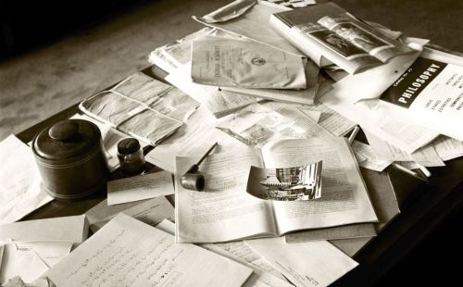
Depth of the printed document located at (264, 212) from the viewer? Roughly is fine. 1.3 meters
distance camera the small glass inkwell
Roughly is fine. 1.4 meters
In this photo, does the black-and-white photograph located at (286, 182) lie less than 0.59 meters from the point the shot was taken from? no
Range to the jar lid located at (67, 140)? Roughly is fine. 1.3 meters
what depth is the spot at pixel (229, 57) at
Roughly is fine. 1.6 meters
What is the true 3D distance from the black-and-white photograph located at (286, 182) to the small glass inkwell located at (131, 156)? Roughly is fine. 0.3 meters
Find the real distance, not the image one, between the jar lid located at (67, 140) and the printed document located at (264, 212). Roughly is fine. 0.4 meters
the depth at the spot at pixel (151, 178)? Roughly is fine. 1.4 meters
